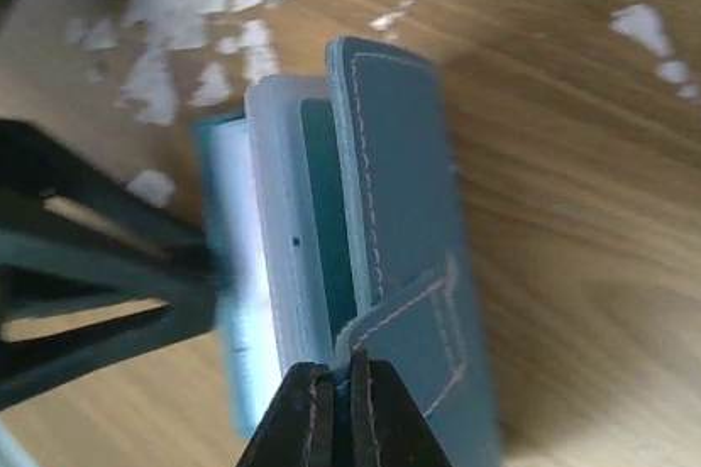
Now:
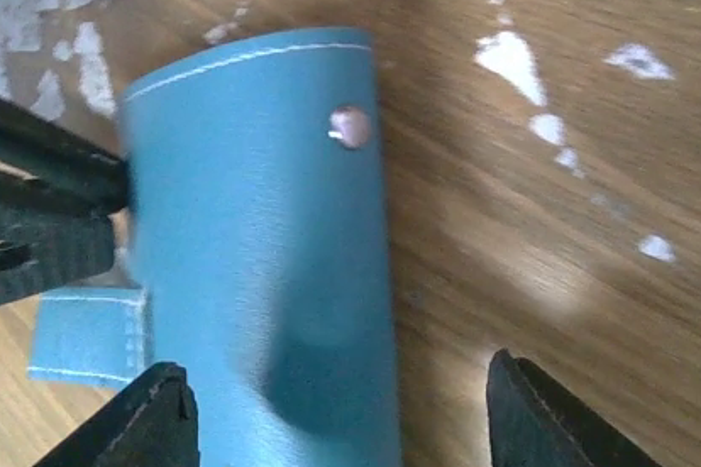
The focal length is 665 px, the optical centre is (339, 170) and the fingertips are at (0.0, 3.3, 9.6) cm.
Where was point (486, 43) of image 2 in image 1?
[620, 14]
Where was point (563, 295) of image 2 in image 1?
[688, 191]
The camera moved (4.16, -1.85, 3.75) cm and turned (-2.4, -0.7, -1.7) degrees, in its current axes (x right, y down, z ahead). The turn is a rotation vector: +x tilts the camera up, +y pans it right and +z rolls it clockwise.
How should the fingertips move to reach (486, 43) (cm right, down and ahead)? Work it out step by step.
In image 1: (620, 14)
Lens distortion: small
Corrected for the turn = (620, 14) rotated by (2.4, 0.7, 1.7) degrees = (638, -8)
Shift in x = 638 − 486 = 152 px
Pixels from centre = 638 − 339 = 299 px
Depth = (focal length × move right − pixels from centre × move ahead) ÷ shift = (665 × 4.16 − 299 × 3.75) ÷ 152 = (2766.4 − 1121.25) ÷ 152 = 1645.15 ÷ 152 = 10.8 cm
Right of the camera = (x − centre x) × depth ÷ focal length = (486 − 339) × 10.8 ÷ 665 = 2.4 cm
Down from the camera = (y − centre y) × depth ÷ focal length = (43 − 170) × 10.8 ÷ 665 = -2.1 cm
From the fingertips = (right, down, depth) − fingertips = (2.4, -2.1, 10.8) − (0.0, 3.3, 9.6) = (2.4, -5.4, 1.2) cm
Between the fingers? no
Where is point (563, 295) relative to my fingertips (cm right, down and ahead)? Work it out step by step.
In image 1: (688, 191)
Lens distortion: small
Corrected for the turn = (688, 191) rotated by (2.4, 0.7, 1.7) degrees = (698, 174)
Shift in x = 698 − 563 = 135 px
Pixels from centre = 698 − 339 = 359 px
Depth = (focal length × move right − pixels from centre × move ahead) ÷ shift = (665 × 4.16 − 359 × 3.75) ÷ 135 = (2766.4 − 1346.25) ÷ 135 = 1420.15 ÷ 135 = 10.5 cm
Right of the camera = (x − centre x) × depth ÷ focal length = (563 − 339) × 10.5 ÷ 665 = 3.5 cm
Down from the camera = (y − centre y) × depth ÷ focal length = (295 − 170) × 10.5 ÷ 665 = 2.0 cm
From the fingertips = (right, down, depth) − fingertips = (3.5, 2.0, 10.5) − (0.0, 3.3, 9.6) = (3.5, -1.3, 0.9) cm
Between the fingers? maybe
